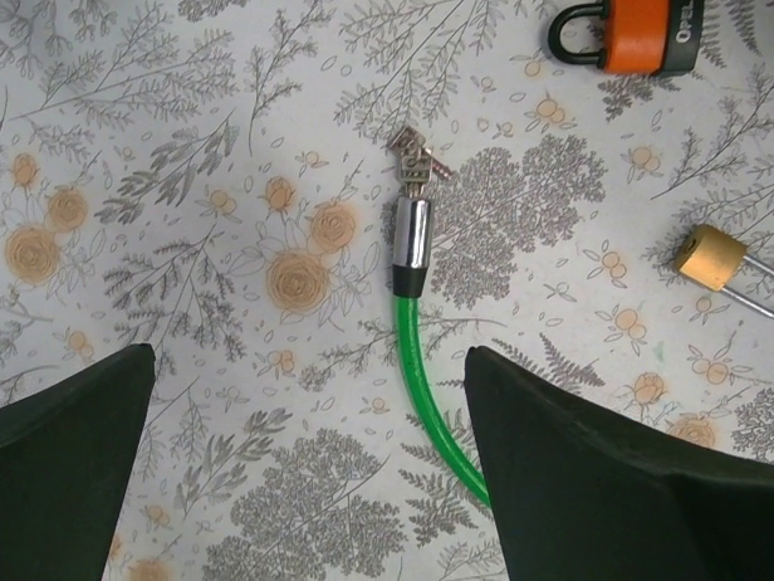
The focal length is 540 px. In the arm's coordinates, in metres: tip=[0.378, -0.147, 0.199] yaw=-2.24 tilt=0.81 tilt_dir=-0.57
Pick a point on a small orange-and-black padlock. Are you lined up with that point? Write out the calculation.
Small orange-and-black padlock: pixel (652, 14)
Where the gripper would land if it went straight down: (346, 294)
Error right in the picture ≈ 0.161 m
Error up in the picture ≈ 0.150 m
Picture right, in the arm's axes = (cos(yaw), sin(yaw)) = (cos(-2.24), sin(-2.24)) = (-0.620, -0.784)
Picture up, in the arm's axes = (-sin(yaw), cos(yaw)) = (0.784, -0.620)
Move = error right * picture right + error up * picture up = 0.161 * (-0.620, -0.784) + 0.150 * (0.784, -0.620) = (0.018, -0.219) m
New position = tip + move = (0.378, -0.147) + (0.018, -0.219) = (0.396, -0.366) m
Length of the move = sqrt(0.018^2 + (-0.219)^2) = 0.220 m
Lined up (within 0.02 m)? 0.220 >= 0.02, so no
